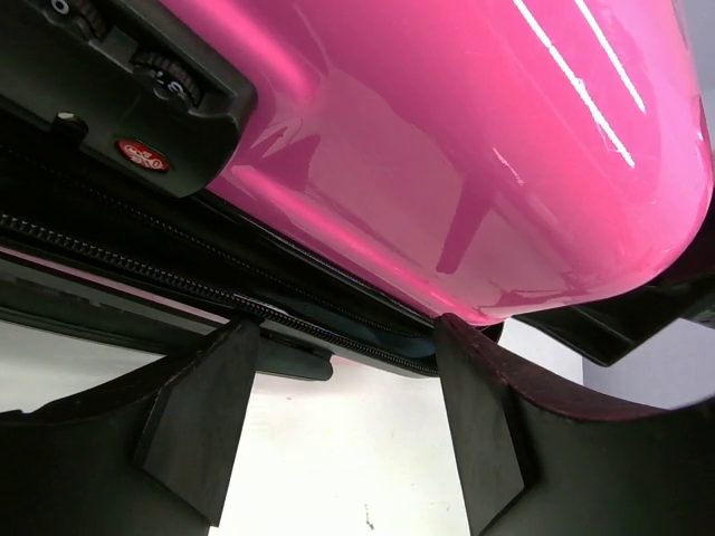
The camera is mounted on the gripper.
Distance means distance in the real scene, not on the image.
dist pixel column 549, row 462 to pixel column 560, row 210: 7.7 cm
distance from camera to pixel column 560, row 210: 12.2 cm
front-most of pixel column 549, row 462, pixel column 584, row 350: pixel column 549, row 462
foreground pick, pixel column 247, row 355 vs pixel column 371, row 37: pixel column 371, row 37
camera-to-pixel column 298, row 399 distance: 29.8 cm
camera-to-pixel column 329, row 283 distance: 16.2 cm
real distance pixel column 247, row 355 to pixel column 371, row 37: 10.8 cm
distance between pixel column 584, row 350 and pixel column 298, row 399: 18.4 cm
